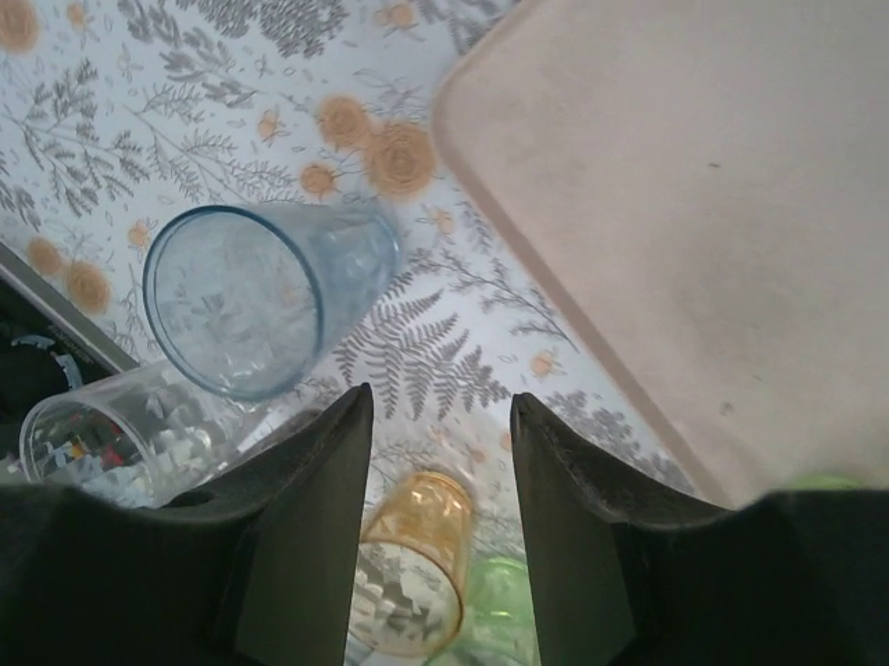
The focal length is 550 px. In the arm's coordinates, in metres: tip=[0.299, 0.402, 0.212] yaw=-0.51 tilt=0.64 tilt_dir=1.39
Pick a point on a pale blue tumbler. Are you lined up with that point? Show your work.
Pale blue tumbler: at (257, 287)
Where the gripper would land if it went straight down: (521, 279)
Error right in the picture ≈ -0.105 m
Error up in the picture ≈ 0.012 m
Picture right, in the arm's axes = (cos(yaw), sin(yaw)) = (cos(-0.51), sin(-0.51)) = (0.873, -0.488)
Picture up, in the arm's axes = (-sin(yaw), cos(yaw)) = (0.488, 0.873)
Move = error right · picture right + error up · picture up = -0.105 · (0.873, -0.488) + 0.012 · (0.488, 0.873) = (-0.086, 0.062) m
New position = tip + move = (0.299, 0.402) + (-0.086, 0.062) = (0.213, 0.464) m
Distance to move = √((-0.086)² + 0.062²) = 0.106 m
Lined up (within 0.02 m)? 0.106 ≥ 0.02, so no
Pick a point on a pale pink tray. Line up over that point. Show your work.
Pale pink tray: at (677, 158)
Where the gripper would land if it went straight down: (521, 279)
Error right in the picture ≈ 0.082 m
Error up in the picture ≈ 0.071 m
Picture right, in the arm's axes = (cos(yaw), sin(yaw)) = (cos(-0.51), sin(-0.51)) = (0.873, -0.488)
Picture up, in the arm's axes = (-sin(yaw), cos(yaw)) = (0.488, 0.873)
Move = error right · picture right + error up · picture up = 0.082 · (0.873, -0.488) + 0.071 · (0.488, 0.873) = (0.106, 0.022) m
New position = tip + move = (0.299, 0.402) + (0.106, 0.022) = (0.405, 0.424) m
Distance to move = √(0.106² + 0.022²) = 0.108 m
Lined up before the move (within 0.02 m)? 0.108 ≥ 0.02, so no
